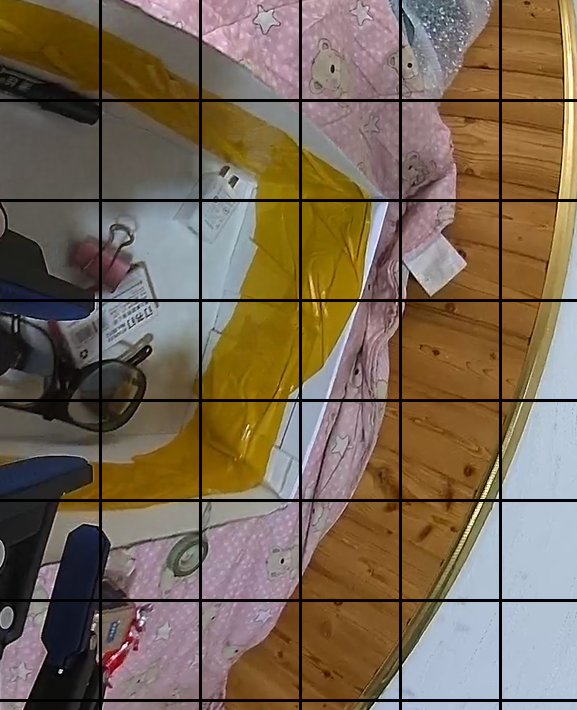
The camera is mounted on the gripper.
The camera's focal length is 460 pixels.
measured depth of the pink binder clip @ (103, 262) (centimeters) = 25.5
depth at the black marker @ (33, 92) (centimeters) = 18.9
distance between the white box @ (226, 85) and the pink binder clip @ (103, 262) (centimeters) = 13.0
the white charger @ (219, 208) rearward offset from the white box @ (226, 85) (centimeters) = 12.8
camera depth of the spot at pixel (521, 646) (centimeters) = 42.0
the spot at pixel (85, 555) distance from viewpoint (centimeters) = 15.6
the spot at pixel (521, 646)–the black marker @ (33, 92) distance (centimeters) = 68.7
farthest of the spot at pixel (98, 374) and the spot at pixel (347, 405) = spot at pixel (347, 405)
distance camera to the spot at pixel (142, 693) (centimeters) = 45.3
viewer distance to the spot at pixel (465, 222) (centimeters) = 53.3
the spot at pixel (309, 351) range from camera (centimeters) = 31.6
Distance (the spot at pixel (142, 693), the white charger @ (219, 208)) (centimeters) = 57.6
